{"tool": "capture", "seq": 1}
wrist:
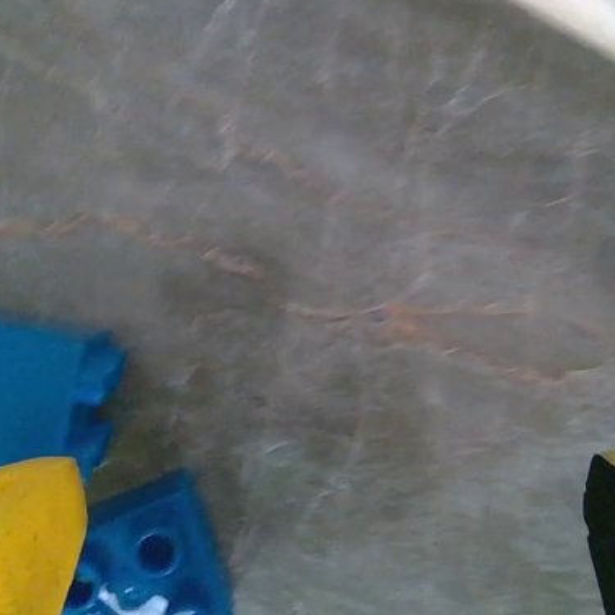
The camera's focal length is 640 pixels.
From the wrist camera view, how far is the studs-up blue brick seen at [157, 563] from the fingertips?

5.3 cm

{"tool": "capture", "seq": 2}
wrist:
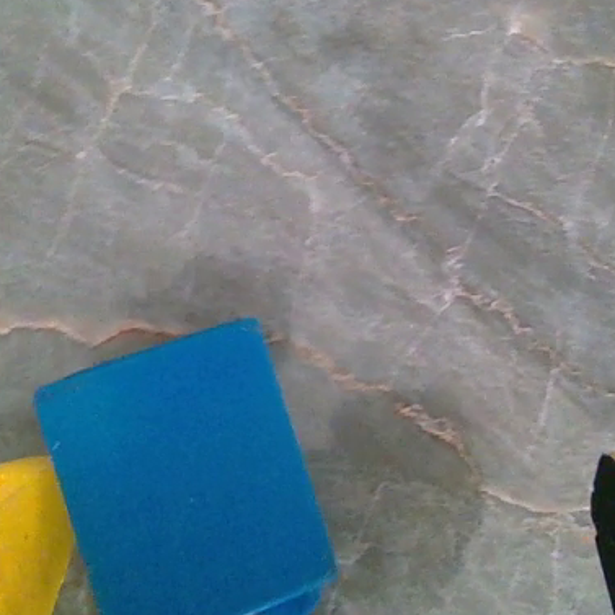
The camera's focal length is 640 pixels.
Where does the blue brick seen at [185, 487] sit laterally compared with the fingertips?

2.0 cm to the left

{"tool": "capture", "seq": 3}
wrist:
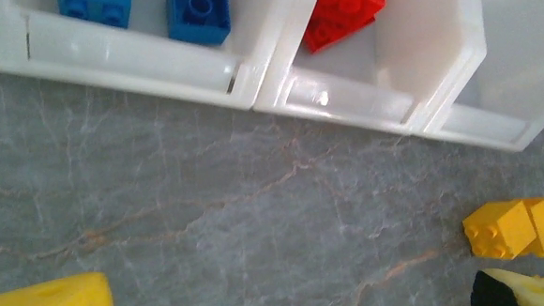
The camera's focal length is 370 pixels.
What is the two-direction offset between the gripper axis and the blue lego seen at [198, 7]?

5.4 cm to the left / 5.5 cm up

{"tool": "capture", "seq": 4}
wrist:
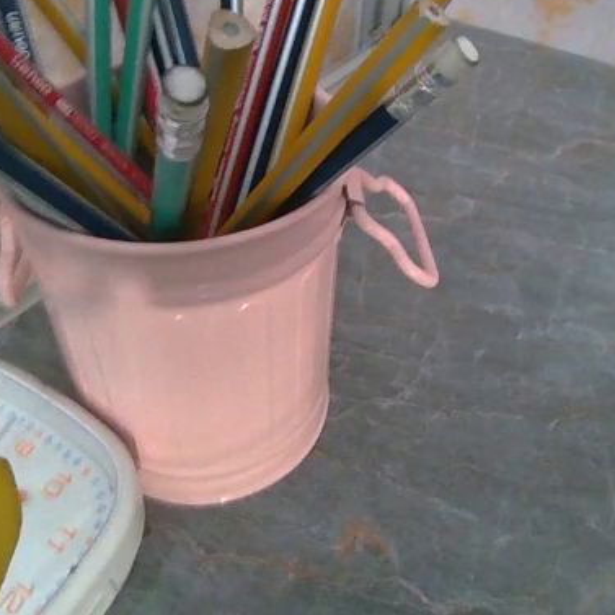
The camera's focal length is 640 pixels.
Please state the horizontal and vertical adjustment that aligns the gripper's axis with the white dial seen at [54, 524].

7.3 cm to the left / 6.7 cm down

